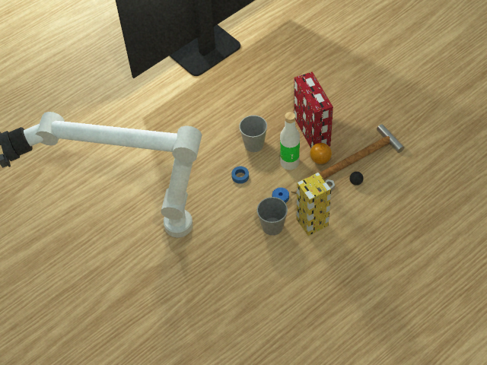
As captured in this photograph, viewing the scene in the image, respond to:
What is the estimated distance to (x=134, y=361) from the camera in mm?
2324

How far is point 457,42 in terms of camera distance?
2.96 metres

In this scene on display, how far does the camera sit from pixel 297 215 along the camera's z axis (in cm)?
254.4

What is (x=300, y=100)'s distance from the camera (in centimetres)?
266.0

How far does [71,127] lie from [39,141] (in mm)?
120

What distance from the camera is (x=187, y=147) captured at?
217.8 cm

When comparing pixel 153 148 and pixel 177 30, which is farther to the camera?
pixel 177 30

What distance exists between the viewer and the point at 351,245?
8.224ft

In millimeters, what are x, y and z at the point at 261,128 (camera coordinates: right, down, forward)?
(57, -174, 2710)

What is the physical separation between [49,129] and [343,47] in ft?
3.67

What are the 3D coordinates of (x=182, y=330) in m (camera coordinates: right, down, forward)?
(-0.172, 0.415, 2.372)

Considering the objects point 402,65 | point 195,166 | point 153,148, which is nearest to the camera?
point 153,148

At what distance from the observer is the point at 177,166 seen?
2277 mm

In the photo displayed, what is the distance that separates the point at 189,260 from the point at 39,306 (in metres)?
0.45

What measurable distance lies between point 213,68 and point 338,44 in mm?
451

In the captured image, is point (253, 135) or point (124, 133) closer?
point (124, 133)

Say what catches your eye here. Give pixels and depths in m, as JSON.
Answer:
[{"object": "box", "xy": [313, 204], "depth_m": 2.402}, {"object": "monitor", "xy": [177, 33], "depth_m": 2.827}]

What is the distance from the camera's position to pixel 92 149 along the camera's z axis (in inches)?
108.54
